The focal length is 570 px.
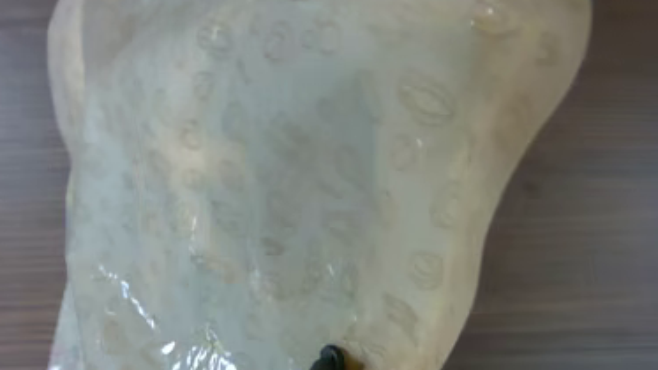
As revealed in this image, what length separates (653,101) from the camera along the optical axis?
0.591ft

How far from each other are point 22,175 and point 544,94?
165 millimetres

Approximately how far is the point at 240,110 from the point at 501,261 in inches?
3.78

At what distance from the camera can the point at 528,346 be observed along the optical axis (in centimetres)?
18.8

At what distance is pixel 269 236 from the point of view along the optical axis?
6.85 inches

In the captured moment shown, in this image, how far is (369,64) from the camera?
172mm

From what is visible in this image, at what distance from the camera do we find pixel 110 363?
0.582ft

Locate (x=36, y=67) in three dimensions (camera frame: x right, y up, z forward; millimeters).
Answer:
(-88, 35, 175)

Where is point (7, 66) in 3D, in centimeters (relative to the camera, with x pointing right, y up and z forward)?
(-9.6, 3.6, 17.5)

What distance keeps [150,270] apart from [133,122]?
45 mm

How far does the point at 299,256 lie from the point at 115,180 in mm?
59

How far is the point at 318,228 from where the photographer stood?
174mm

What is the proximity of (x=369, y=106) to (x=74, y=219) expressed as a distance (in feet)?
0.31

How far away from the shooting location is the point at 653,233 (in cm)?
18.5

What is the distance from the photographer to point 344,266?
0.575 feet

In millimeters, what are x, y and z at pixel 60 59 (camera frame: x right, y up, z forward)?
(-78, 37, 169)

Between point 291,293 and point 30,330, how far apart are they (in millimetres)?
84

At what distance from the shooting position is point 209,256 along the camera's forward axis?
0.570 ft
